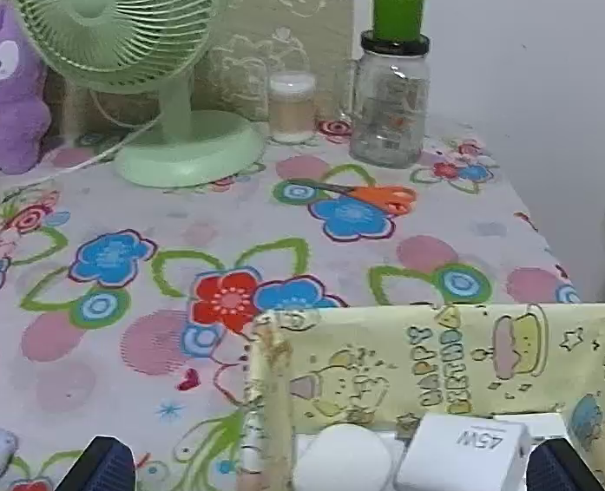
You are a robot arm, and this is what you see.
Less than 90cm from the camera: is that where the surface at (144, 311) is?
Yes
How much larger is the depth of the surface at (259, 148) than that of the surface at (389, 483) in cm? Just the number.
33.7
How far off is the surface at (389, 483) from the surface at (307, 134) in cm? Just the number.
45.6
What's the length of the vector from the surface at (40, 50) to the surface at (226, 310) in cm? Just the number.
32.6
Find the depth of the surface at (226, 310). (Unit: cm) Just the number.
38.9
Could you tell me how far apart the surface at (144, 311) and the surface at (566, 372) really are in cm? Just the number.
29.2
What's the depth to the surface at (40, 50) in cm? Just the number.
46.2
